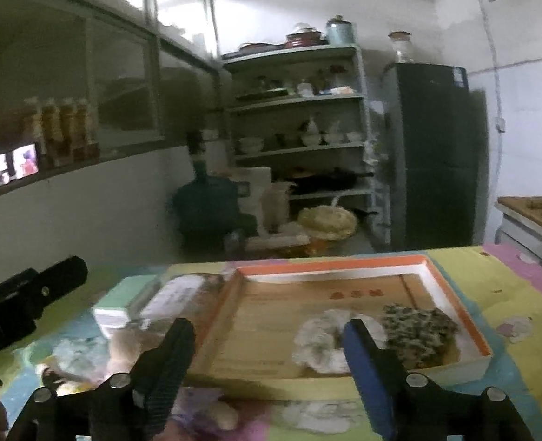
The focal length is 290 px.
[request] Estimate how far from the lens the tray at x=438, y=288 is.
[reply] 13.0 in
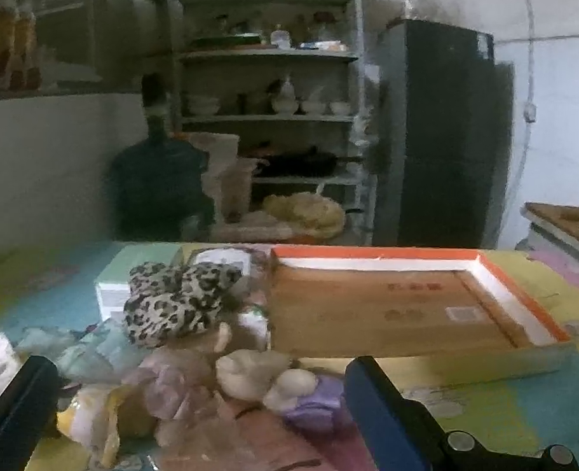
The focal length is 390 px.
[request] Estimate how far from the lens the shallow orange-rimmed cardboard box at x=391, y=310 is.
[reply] 16.4 in
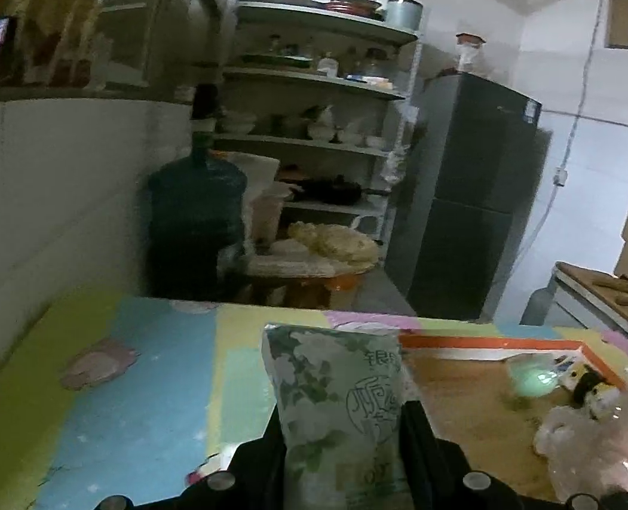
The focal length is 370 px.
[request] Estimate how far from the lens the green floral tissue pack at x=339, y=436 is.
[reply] 3.6 in
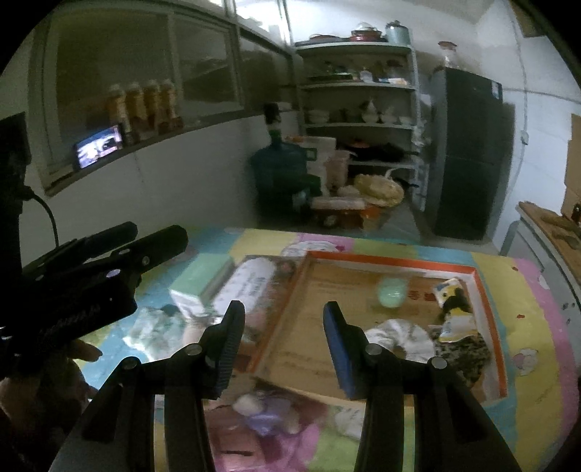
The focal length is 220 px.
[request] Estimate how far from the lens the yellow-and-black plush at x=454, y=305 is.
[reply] 8.9 in
